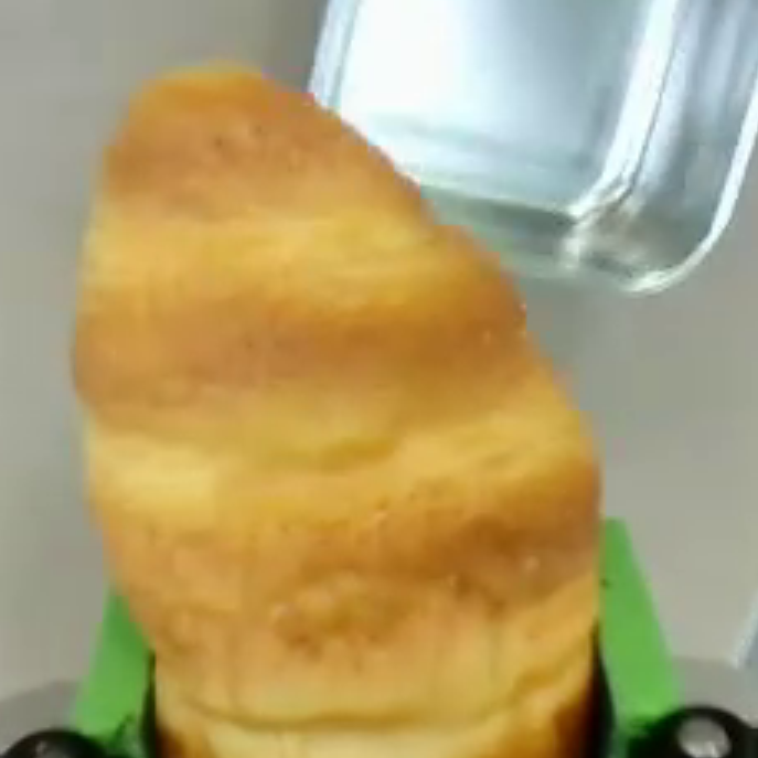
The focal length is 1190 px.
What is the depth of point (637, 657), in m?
0.117
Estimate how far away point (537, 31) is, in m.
0.369
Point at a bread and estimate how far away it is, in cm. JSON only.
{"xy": [339, 458], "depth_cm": 10.9}
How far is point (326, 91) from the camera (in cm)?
35.6
